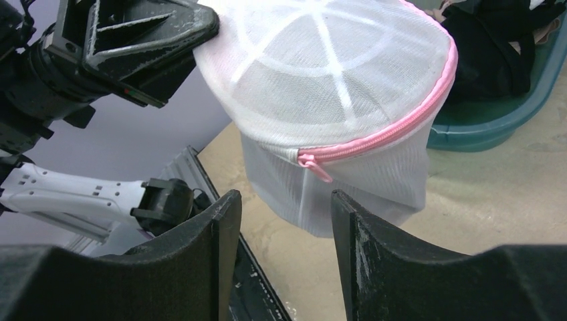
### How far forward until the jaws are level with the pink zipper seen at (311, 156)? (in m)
0.014 metres.

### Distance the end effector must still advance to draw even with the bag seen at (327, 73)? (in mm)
46 millimetres.

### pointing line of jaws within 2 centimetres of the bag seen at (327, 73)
No.

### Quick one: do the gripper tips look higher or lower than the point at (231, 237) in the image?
Higher.

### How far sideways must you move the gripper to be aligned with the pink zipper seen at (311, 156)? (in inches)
Right: 0.5 inches.

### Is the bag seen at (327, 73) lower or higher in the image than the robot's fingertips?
Higher.

